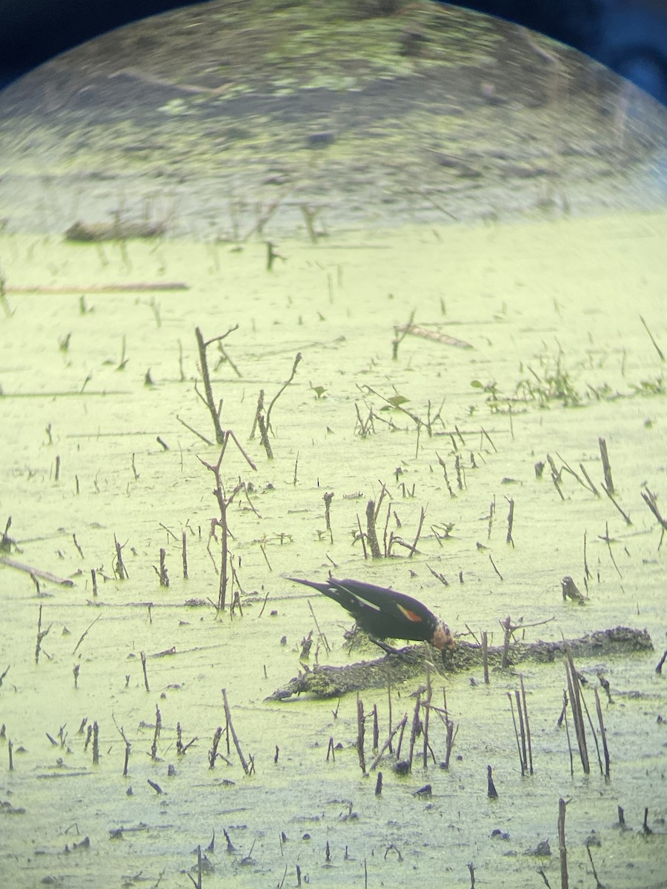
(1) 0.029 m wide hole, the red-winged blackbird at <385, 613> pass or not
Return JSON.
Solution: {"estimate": false}
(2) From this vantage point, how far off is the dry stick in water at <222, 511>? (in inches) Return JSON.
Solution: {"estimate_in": 82.5}
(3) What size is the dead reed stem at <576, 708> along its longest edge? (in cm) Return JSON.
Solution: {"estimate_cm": 15.6}
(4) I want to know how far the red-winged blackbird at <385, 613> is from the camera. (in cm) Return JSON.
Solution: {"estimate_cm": 196.8}
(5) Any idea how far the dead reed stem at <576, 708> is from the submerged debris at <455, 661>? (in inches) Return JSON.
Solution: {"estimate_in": 9.5}
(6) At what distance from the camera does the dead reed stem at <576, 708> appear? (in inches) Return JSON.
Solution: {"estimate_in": 73.6}
